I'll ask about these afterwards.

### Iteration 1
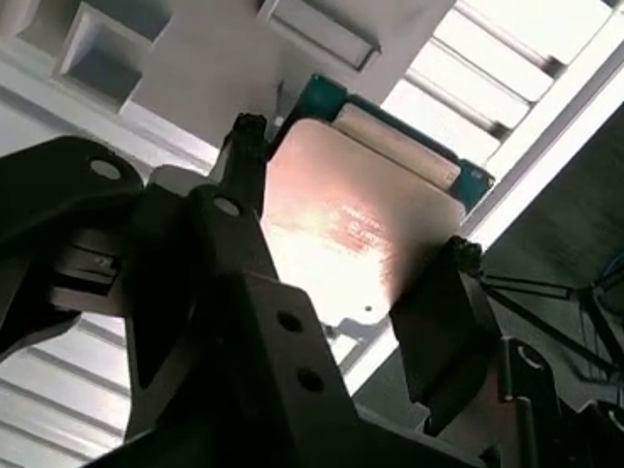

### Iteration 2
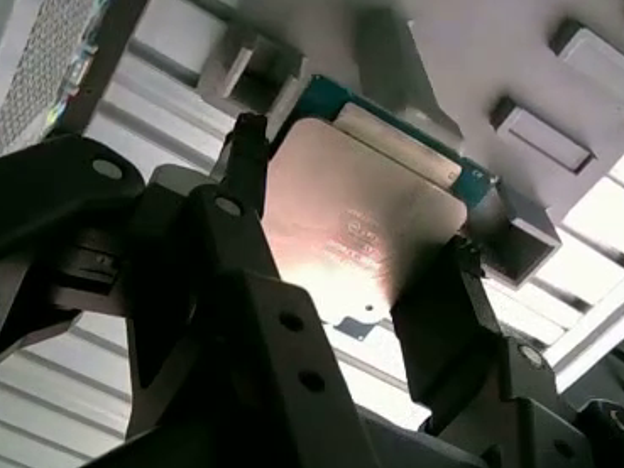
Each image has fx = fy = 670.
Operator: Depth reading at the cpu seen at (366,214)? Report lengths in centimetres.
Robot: 14.2 cm
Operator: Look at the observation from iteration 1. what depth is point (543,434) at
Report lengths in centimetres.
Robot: 9.2 cm
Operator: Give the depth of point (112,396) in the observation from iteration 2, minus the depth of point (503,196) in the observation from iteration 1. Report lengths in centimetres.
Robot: 11.4 cm
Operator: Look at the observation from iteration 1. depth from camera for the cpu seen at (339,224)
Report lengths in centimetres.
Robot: 14.4 cm
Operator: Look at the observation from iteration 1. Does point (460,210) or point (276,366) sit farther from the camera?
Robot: point (460,210)
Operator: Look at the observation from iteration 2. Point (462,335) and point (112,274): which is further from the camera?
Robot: point (462,335)
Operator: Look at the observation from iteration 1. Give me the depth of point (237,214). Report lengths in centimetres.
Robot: 11.2 cm
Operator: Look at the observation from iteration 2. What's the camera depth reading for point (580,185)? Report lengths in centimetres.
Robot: 38.4 cm
